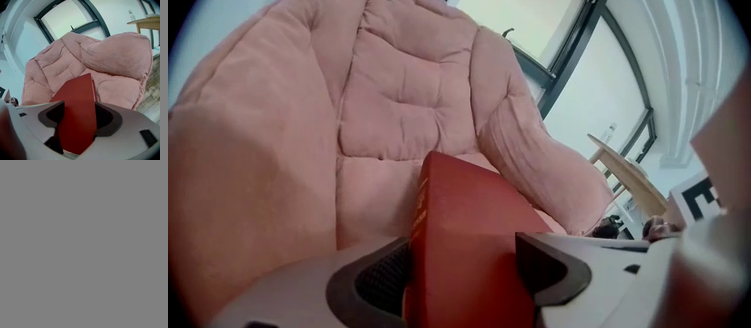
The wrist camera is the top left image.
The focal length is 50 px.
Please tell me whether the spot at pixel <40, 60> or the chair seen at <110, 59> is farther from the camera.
the spot at pixel <40, 60>
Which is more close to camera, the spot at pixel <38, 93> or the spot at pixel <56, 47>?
the spot at pixel <38, 93>
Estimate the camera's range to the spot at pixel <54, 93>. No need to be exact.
33 cm
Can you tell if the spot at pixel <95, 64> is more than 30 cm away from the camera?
no
